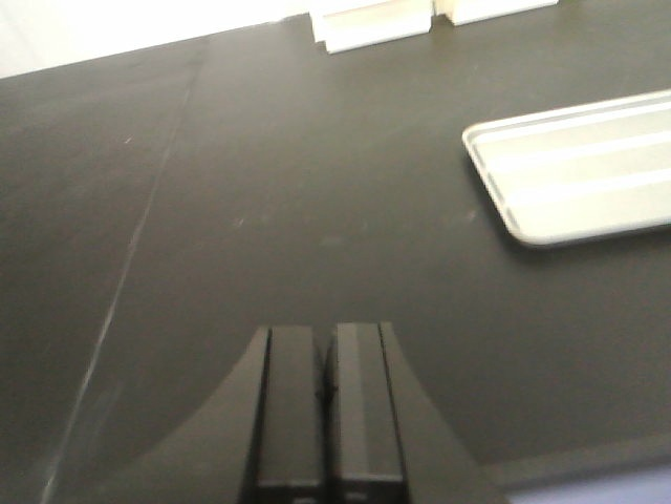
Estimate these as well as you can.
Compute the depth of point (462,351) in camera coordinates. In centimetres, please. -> 26.5cm
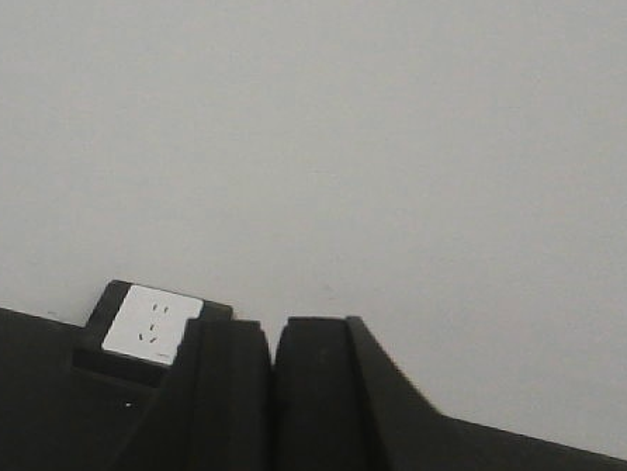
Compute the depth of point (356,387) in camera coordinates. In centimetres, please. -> 10.2cm
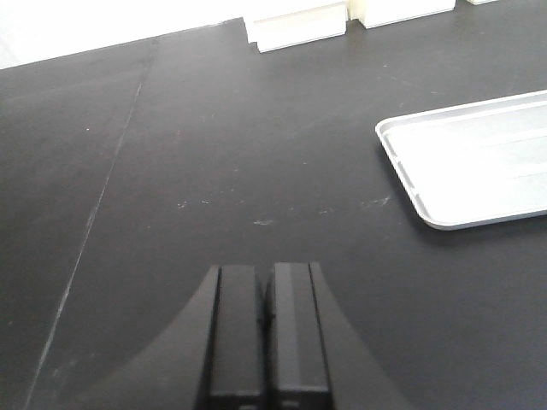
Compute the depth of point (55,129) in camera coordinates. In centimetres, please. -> 54.9cm
